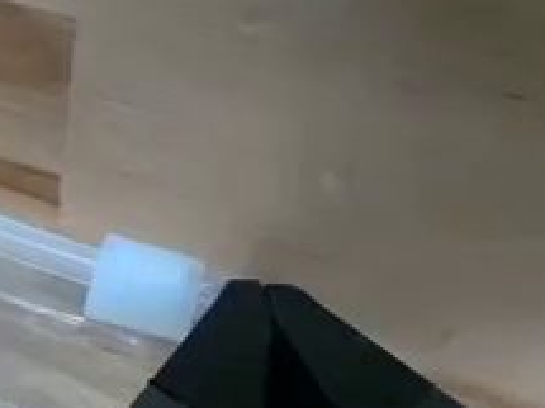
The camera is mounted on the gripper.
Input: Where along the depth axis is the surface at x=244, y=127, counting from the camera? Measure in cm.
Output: 10.2 cm
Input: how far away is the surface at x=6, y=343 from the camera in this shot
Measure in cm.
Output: 12.7 cm
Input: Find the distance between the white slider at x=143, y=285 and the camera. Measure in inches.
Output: 4.6 in
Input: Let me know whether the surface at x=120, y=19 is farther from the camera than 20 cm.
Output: nope
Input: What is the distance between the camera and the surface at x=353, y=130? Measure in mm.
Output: 98 mm
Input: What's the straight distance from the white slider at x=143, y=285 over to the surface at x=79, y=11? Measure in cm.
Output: 3.9 cm
